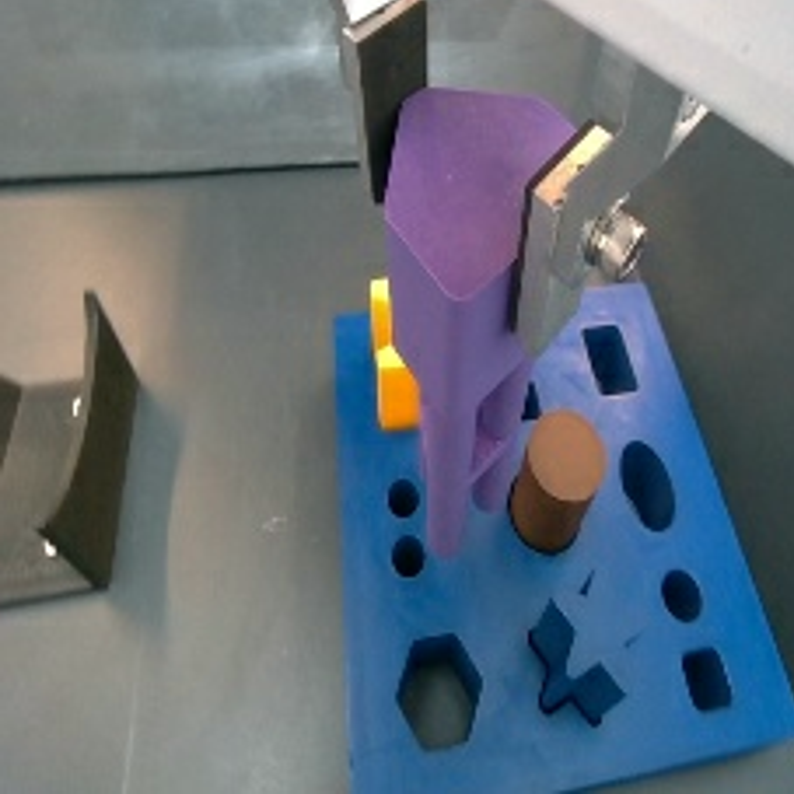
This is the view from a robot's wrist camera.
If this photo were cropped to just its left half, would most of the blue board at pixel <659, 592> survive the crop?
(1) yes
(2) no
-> 2
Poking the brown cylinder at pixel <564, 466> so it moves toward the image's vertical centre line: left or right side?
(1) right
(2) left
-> 1
